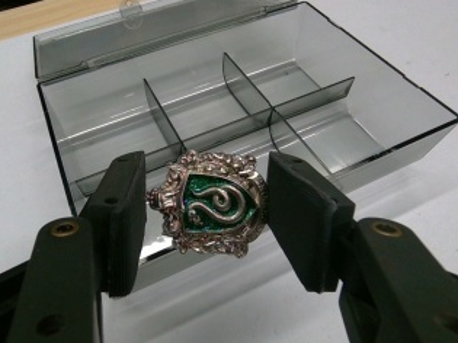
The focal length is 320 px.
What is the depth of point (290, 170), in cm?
8.5
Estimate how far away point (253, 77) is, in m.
0.235
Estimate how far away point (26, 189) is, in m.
0.190
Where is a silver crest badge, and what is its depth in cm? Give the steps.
Location: (208, 199)
Edge pixels: (203, 252), (211, 153)
Size in the image = √((211 − 203)² + (252 − 153)²) = 99 px
Actual size ≈ 2.8 cm
Depth = focal length × actual size / size in the image = 320 × 2.8 / 99 = 9.1 cm
